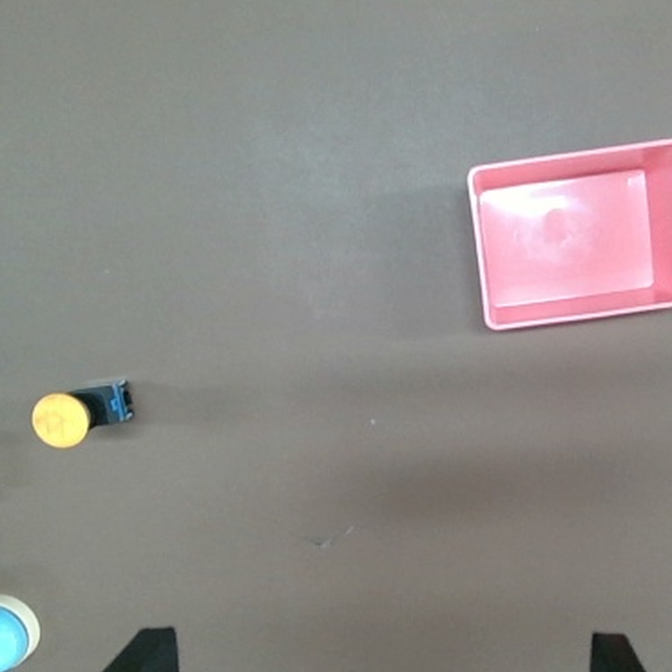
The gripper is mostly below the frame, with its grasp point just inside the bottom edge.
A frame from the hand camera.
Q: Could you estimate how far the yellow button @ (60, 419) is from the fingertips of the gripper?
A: The gap is 41.0 centimeters.
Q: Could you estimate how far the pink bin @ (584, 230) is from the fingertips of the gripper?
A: The gap is 42.9 centimeters.
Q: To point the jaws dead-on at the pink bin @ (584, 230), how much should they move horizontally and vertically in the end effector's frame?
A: You'd move 12.6 centimeters right and 14.1 centimeters up.
